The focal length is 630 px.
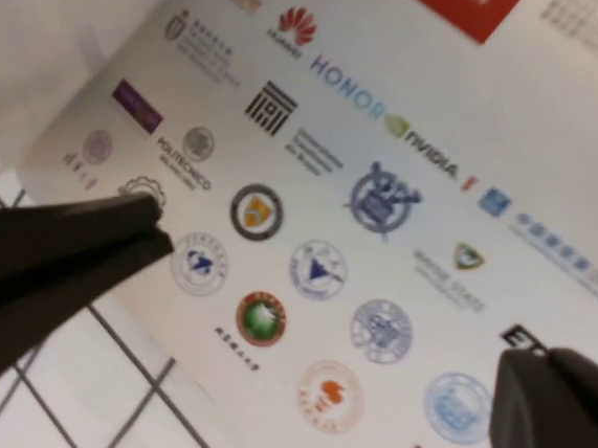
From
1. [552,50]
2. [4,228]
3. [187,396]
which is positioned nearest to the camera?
[4,228]

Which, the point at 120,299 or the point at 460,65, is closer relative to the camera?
the point at 460,65

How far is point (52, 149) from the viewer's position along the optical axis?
10.09 inches

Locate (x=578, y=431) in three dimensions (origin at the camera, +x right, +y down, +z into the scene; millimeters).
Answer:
(38, 29, 89)

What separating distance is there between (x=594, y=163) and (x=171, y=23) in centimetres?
15.5

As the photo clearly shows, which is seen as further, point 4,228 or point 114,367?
point 114,367

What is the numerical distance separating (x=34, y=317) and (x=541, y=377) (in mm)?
88

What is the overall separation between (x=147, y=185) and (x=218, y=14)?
6.7 centimetres

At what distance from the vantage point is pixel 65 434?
23.1 cm

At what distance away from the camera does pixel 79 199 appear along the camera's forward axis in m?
0.25

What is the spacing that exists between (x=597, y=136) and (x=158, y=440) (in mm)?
164

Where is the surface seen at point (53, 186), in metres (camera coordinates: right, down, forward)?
(-0.097, -0.015, 0.253)

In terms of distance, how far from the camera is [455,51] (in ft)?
0.63

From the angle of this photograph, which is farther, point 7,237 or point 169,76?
point 169,76

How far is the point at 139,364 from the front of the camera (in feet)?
0.74

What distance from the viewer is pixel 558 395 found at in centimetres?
9.8

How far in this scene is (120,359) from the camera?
0.743ft

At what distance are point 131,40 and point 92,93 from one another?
0.086 feet

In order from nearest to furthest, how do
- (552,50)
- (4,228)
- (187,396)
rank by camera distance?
(4,228)
(552,50)
(187,396)

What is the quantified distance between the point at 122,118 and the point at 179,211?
4.7 centimetres

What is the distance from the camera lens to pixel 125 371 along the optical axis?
22.5 centimetres

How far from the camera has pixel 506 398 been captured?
111 millimetres

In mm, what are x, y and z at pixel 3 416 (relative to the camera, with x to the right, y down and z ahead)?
(-114, 75, 247)
